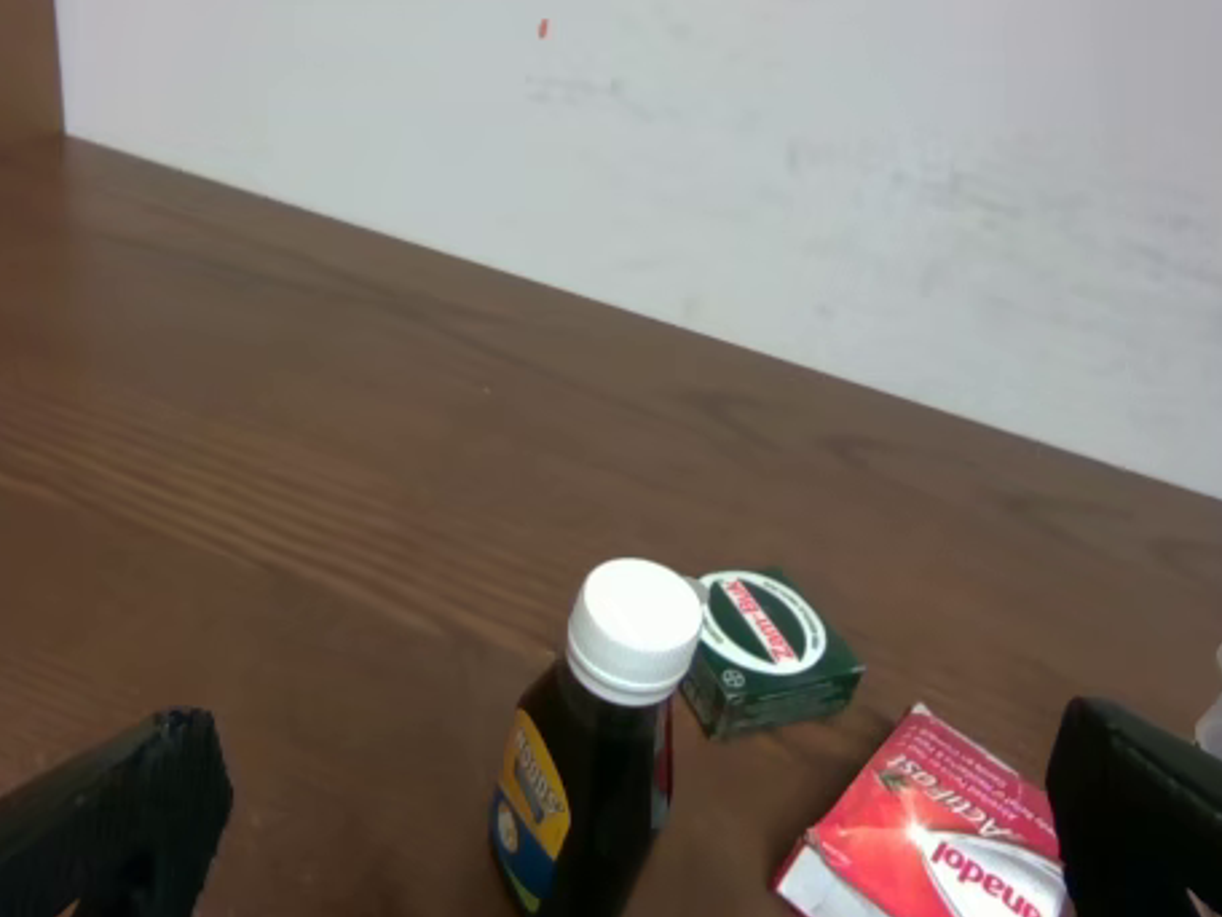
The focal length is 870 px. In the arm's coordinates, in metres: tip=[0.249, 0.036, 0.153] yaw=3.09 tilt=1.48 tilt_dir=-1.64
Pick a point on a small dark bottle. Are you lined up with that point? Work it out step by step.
Small dark bottle: pixel (585, 773)
Going straight down, the gripper lands: below the picture
Error right in the picture ≈ 0.018 m
Error up in the picture ≈ 0.073 m
Picture right, in the arm's axes = (cos(yaw), sin(yaw)) = (cos(3.09), sin(3.09)) = (-0.999, 0.052)
Picture up, in the arm's axes = (-sin(yaw), cos(yaw)) = (-0.052, -0.999)
Move = error right × picture right + error up × picture up = 0.018 × (-0.999, 0.052) + 0.073 × (-0.052, -0.999) = (-0.022, -0.072) m
New position = tip + move = (0.249, 0.036) + (-0.022, -0.072) = (0.227, -0.036) m
Distance to move = √((-0.022)² + (-0.072)²) = 0.075 m
Lined up (within 0.02 m)? 0.075 ≥ 0.02, so no
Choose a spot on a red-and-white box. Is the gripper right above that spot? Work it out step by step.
Red-and-white box: pixel (928, 848)
Going straight down, the gripper lands: below the picture
Error right in the picture ≈ 0.129 m
Error up in the picture ≈ 0.093 m
Picture right, in the arm's axes = (cos(yaw), sin(yaw)) = (cos(3.09), sin(3.09)) = (-0.999, 0.052)
Picture up, in the arm's axes = (-sin(yaw), cos(yaw)) = (-0.052, -0.999)
Move = error right × picture right + error up × picture up = 0.129 × (-0.999, 0.052) + 0.093 × (-0.052, -0.999) = (-0.134, -0.086) m
New position = tip + move = (0.249, 0.036) + (-0.134, -0.086) = (0.115, -0.050) m
Distance to move = √((-0.134)² + (-0.086)²) = 0.159 m
Lined up (within 0.02 m)? 0.159 ≥ 0.02, so no
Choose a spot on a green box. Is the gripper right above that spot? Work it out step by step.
Green box: pixel (775, 674)
Going straight down, the gripper lands: below the picture
Error right in the picture ≈ 0.096 m
Error up in the picture ≈ 0.162 m
Picture right, in the arm's axes = (cos(yaw), sin(yaw)) = (cos(3.09), sin(3.09)) = (-0.999, 0.052)
Picture up, in the arm's axes = (-sin(yaw), cos(yaw)) = (-0.052, -0.999)
Move = error right × picture right + error up × picture up = 0.096 × (-0.999, 0.052) + 0.162 × (-0.052, -0.999) = (-0.104, -0.157) m
New position = tip + move = (0.249, 0.036) + (-0.104, -0.157) = (0.145, -0.121) m
Distance to move = √((-0.104)² + (-0.157)²) = 0.188 m
Lined up (within 0.02 m)? 0.188 ≥ 0.02, so no
